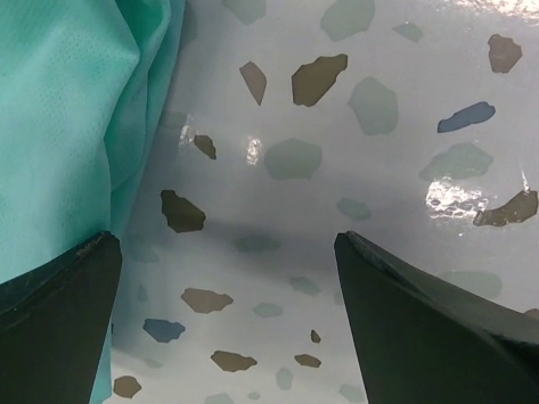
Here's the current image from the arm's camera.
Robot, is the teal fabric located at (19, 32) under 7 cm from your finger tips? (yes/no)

no

